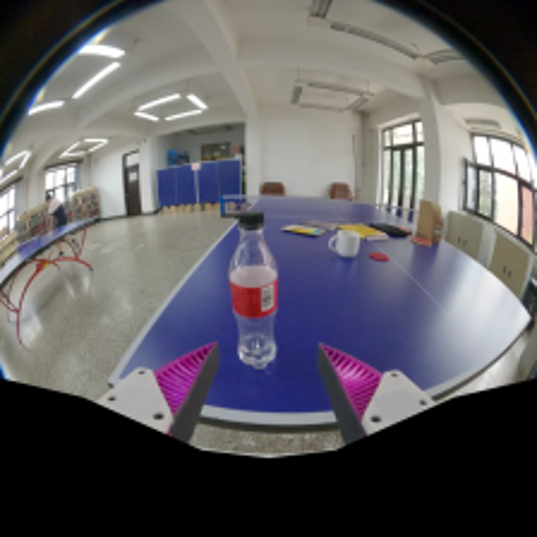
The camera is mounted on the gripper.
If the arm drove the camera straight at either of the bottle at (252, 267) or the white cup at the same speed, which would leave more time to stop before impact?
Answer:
the white cup
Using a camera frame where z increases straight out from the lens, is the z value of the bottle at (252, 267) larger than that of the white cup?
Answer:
no
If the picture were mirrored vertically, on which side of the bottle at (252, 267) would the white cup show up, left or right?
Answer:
right
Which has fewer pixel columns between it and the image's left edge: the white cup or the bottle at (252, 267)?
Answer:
the bottle
